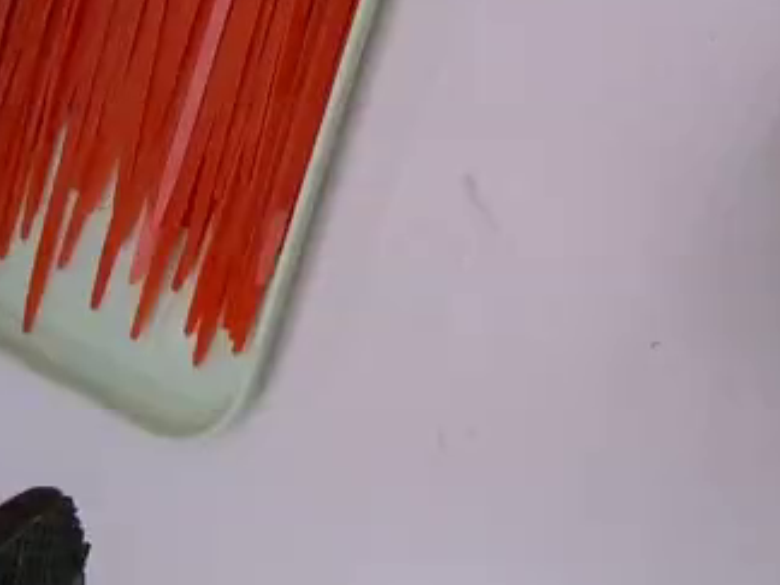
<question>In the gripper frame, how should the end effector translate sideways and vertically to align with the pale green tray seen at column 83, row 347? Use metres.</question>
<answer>Left by 0.168 m; down by 0.134 m.</answer>
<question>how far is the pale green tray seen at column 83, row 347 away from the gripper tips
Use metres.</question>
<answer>Approximately 0.308 m.</answer>
